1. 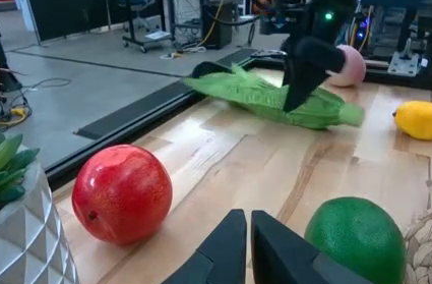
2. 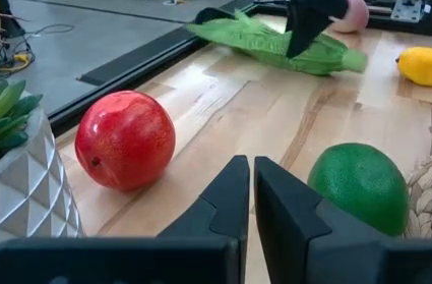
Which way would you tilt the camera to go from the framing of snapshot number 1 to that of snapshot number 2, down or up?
down
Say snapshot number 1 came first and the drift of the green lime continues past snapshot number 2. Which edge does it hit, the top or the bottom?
the top
